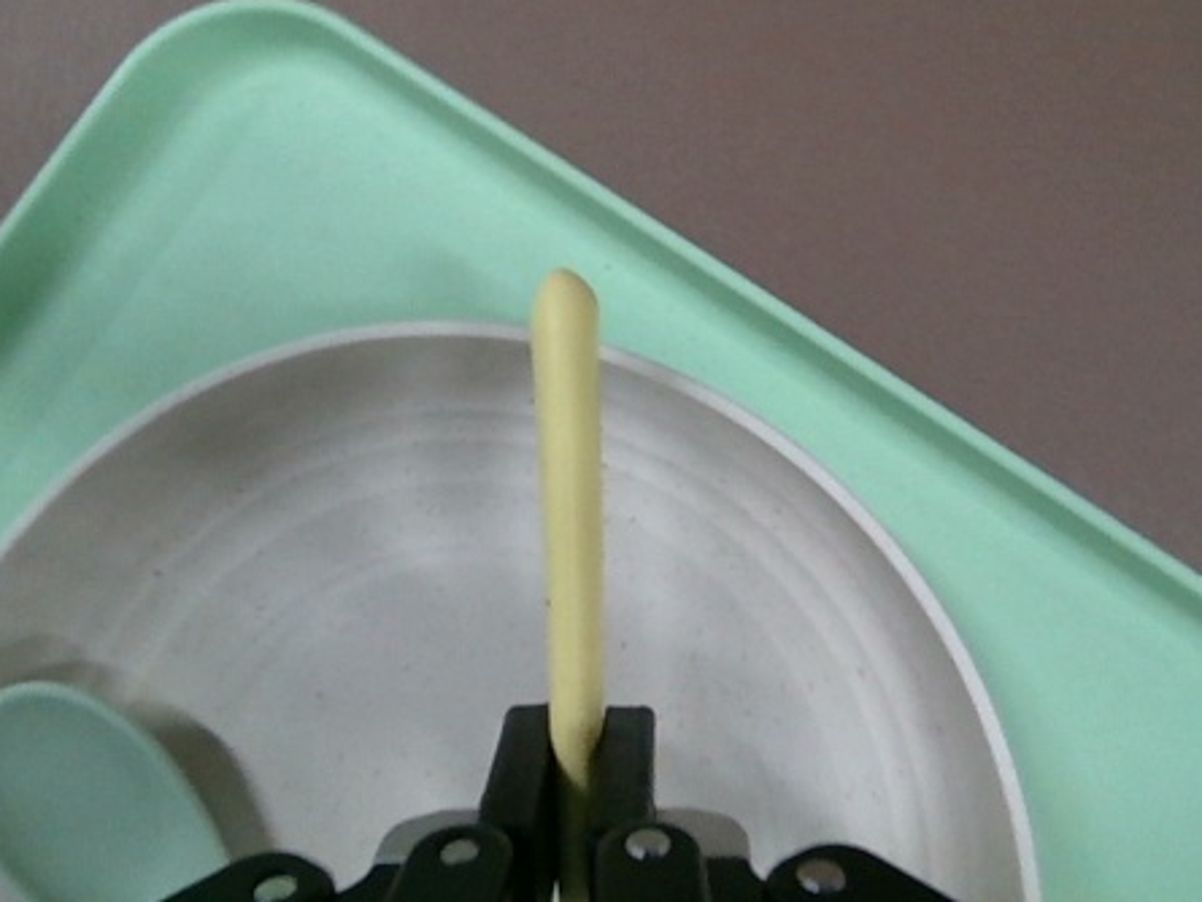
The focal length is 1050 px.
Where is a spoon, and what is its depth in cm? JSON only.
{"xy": [79, 800], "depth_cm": 19.0}
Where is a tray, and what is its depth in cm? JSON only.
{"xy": [239, 139], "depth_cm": 22.5}
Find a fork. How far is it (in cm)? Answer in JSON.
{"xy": [565, 492], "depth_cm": 13.1}
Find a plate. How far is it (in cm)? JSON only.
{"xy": [320, 571], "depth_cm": 20.5}
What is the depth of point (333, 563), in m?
0.20
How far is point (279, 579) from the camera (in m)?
0.20
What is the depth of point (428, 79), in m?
0.21
